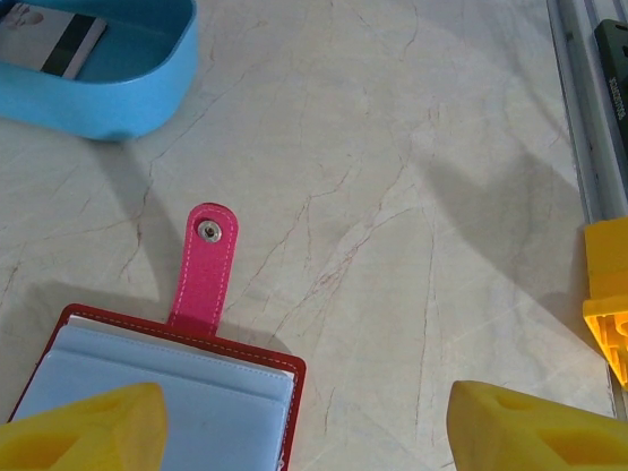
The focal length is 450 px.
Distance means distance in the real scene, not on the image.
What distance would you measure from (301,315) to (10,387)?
0.12 m

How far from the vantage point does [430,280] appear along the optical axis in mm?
227

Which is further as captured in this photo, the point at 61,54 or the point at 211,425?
the point at 61,54

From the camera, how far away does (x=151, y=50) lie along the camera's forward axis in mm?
276

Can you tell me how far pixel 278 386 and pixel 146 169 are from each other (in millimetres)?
133

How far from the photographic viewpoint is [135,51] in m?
0.27

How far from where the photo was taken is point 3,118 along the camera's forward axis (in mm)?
233

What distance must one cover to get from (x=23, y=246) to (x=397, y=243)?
0.593ft

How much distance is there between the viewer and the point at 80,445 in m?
0.07

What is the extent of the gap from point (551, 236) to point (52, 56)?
0.31 m

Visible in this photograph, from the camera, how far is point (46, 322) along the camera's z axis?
183mm

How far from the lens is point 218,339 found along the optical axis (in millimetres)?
188

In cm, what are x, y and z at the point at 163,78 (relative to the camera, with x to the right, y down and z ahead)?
(-7.3, -7.6, 21.4)

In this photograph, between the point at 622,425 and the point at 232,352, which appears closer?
the point at 622,425

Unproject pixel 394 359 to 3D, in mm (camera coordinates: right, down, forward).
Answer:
(36, 56, 202)

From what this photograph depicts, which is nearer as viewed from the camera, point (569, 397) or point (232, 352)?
point (232, 352)

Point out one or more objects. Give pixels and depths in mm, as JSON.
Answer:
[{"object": "dark-red card holder", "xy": [218, 430], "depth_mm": 163}]

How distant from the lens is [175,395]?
16.6cm
